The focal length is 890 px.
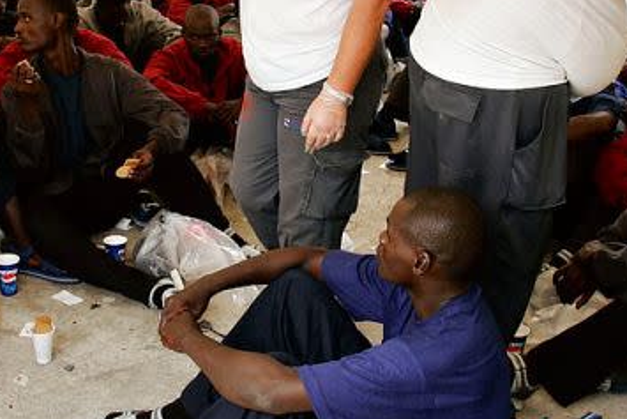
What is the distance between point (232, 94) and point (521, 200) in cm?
246

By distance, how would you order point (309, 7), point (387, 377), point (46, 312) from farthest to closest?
point (46, 312) > point (309, 7) > point (387, 377)

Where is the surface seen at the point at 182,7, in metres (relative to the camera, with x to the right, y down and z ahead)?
(-0.78, -1.21, 5.35)

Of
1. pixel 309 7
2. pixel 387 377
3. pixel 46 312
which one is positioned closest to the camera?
pixel 387 377

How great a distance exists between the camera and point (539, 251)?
74.5 inches

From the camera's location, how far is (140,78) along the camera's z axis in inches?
132

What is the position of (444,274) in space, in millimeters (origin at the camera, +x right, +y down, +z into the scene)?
(245, 121, 1655)

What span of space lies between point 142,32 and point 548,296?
2534 millimetres

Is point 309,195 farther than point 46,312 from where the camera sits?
No

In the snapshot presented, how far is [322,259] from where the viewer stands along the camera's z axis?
6.53ft

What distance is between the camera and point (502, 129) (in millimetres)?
1722

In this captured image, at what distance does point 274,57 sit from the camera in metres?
2.28

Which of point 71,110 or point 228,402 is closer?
point 228,402

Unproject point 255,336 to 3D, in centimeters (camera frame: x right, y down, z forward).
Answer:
(-13, 28, 199)

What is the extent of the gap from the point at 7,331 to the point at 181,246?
24.4 inches

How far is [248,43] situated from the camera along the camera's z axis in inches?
92.5

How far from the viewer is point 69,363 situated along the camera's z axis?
2599 millimetres

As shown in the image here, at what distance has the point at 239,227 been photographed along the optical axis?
368 cm

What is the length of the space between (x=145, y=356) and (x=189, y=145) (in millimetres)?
1333

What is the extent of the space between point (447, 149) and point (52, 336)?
4.52 feet

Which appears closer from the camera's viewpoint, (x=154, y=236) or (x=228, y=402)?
(x=228, y=402)

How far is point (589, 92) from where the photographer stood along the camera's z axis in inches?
68.9

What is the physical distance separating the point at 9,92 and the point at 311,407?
191 centimetres
